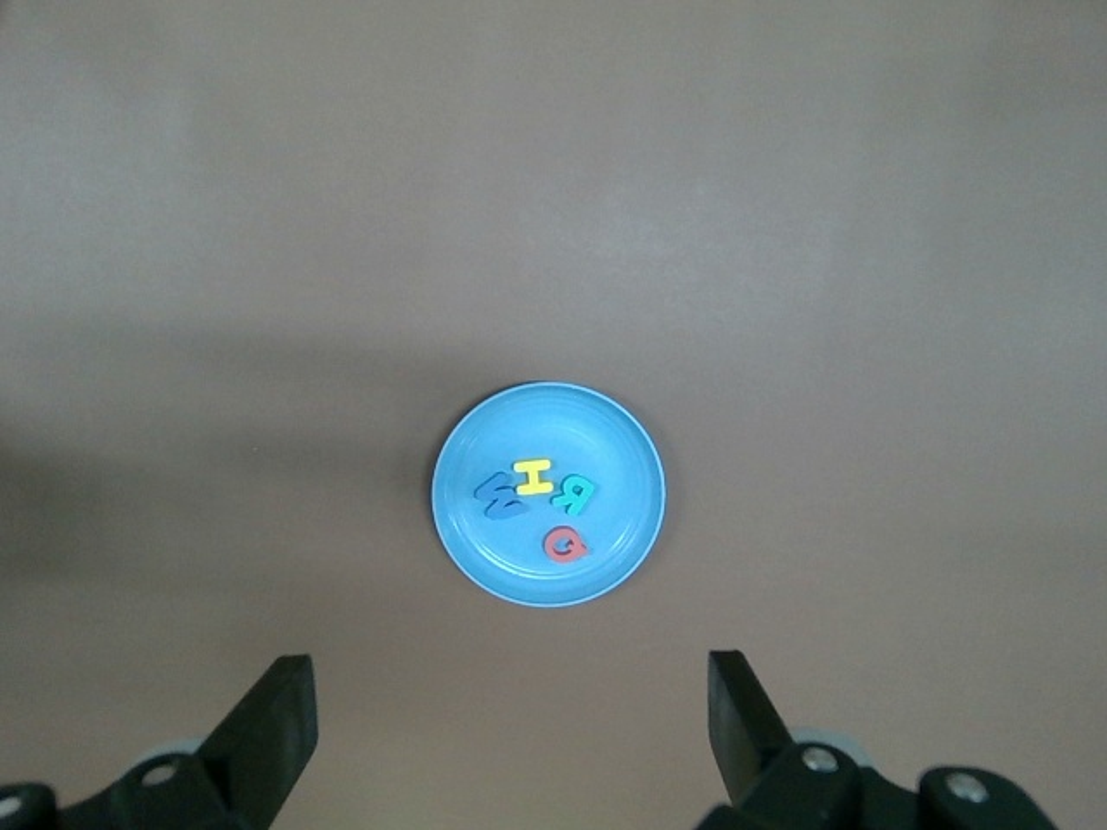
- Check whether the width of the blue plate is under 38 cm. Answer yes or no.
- Yes.
